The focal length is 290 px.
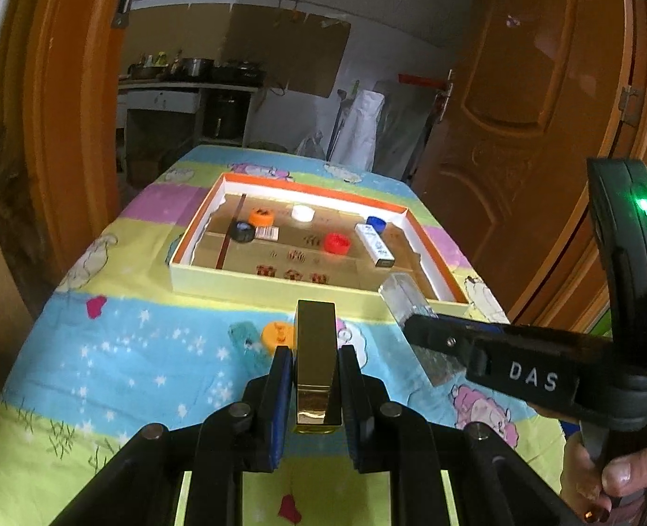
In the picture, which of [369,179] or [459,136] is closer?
[369,179]

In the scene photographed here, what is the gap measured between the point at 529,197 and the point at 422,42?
2.014m

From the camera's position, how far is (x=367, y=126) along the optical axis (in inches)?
56.38

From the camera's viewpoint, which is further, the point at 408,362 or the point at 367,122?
the point at 367,122

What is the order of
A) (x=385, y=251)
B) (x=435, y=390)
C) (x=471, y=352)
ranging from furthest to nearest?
(x=385, y=251) > (x=435, y=390) > (x=471, y=352)

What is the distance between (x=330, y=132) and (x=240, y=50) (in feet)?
3.206

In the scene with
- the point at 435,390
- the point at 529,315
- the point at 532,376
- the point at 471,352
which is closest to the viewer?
the point at 532,376

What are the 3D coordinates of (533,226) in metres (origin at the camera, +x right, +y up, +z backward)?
(0.507, 0.097, -0.558)

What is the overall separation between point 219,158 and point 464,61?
103.7 centimetres

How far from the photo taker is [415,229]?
16.76 inches

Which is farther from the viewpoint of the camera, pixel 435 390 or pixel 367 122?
pixel 367 122

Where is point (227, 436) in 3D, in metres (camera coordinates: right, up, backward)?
(-0.024, -0.043, -0.060)

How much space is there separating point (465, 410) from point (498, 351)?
163mm

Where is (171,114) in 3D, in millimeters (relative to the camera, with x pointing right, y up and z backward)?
(-978, 985, -1507)

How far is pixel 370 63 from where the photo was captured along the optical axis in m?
1.826

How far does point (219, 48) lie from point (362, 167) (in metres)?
1.436

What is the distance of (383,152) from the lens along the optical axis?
1799 millimetres

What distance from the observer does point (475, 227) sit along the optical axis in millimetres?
793

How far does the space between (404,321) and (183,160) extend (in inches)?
20.66

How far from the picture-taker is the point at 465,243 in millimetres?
838

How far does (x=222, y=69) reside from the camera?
1353 millimetres

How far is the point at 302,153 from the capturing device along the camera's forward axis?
1413mm

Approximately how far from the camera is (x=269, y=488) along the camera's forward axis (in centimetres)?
13.2
